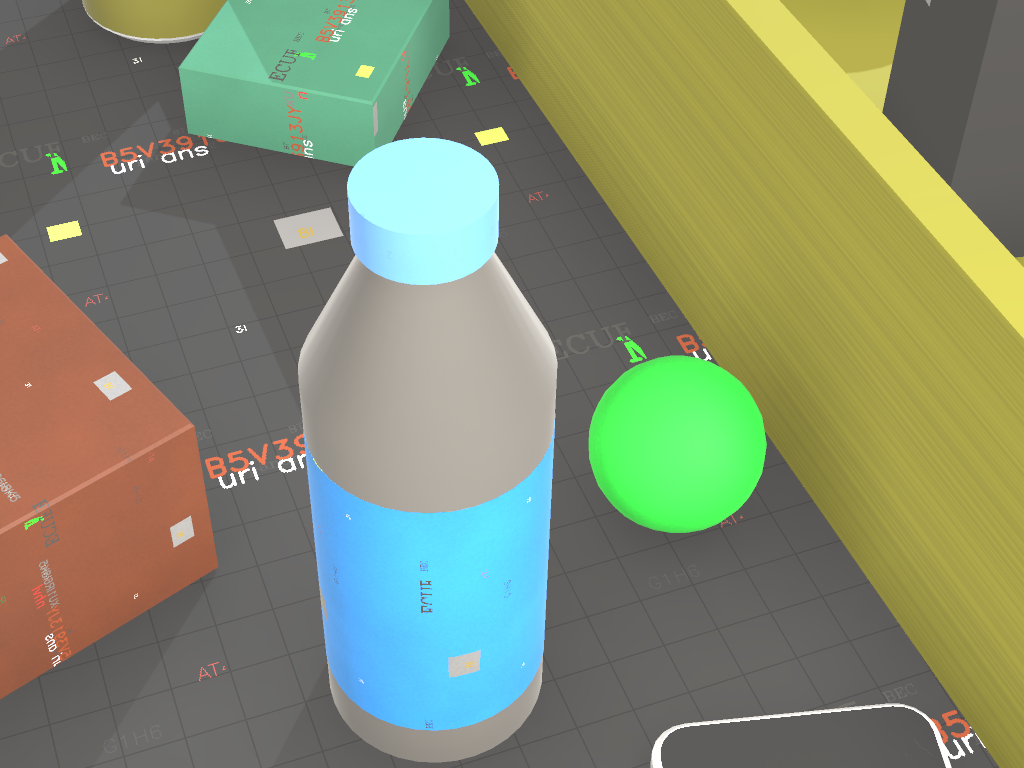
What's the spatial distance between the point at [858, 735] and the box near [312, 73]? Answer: 11.6 in
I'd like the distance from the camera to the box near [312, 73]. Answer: 23.5 in
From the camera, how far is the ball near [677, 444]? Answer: 18.2 in
